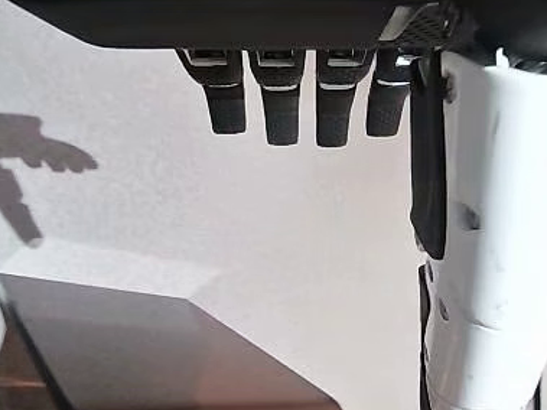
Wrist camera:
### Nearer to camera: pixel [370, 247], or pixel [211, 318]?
Pixel [211, 318] is closer.

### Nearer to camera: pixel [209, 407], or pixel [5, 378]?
Pixel [209, 407] is closer.

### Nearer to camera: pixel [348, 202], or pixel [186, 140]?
Pixel [186, 140] is closer.

